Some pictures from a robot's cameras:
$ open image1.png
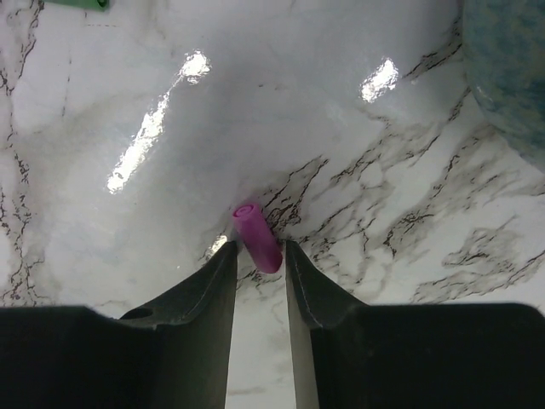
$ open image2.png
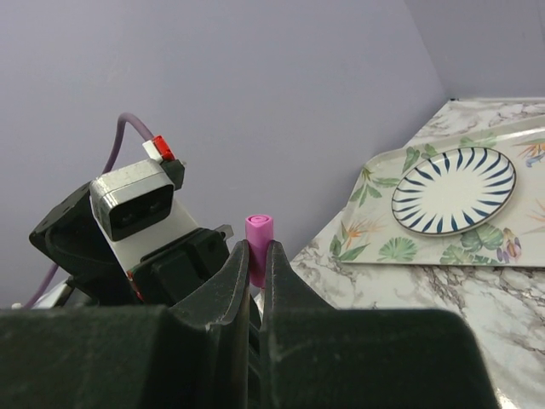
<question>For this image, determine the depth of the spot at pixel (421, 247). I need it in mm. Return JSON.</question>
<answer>{"value_mm": 557}</answer>
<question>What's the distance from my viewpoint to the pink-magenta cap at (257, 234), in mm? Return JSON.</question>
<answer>{"value_mm": 139}</answer>
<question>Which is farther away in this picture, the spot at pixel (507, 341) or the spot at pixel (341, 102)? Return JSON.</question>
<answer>{"value": "spot at pixel (341, 102)"}</answer>
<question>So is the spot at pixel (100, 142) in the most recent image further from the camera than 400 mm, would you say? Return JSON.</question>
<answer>{"value": true}</answer>
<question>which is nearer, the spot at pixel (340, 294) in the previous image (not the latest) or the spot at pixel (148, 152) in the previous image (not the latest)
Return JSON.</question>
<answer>{"value": "spot at pixel (340, 294) in the previous image (not the latest)"}</answer>
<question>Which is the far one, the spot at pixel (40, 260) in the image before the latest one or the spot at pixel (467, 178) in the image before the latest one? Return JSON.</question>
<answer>{"value": "spot at pixel (40, 260) in the image before the latest one"}</answer>
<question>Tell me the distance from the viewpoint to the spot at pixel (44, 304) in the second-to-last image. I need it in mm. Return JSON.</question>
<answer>{"value_mm": 171}</answer>
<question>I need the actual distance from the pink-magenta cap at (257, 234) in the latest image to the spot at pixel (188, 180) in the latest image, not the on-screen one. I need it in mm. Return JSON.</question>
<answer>{"value_mm": 556}</answer>
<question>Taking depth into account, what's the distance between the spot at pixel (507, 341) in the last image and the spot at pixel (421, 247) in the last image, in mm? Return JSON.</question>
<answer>{"value_mm": 188}</answer>
